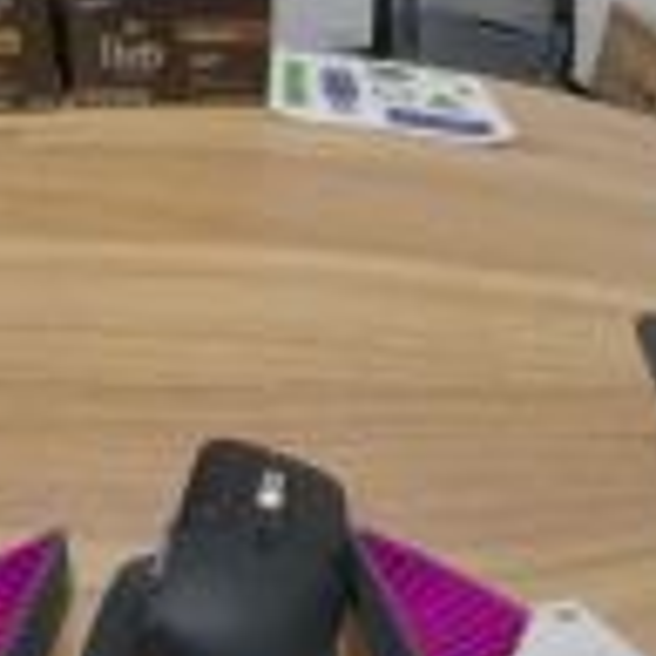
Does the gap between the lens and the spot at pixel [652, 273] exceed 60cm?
No

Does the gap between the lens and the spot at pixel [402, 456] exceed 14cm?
Yes

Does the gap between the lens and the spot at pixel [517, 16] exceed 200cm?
No

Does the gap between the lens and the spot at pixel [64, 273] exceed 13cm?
Yes

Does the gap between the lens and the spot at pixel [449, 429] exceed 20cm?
Yes

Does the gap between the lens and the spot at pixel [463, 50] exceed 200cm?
No

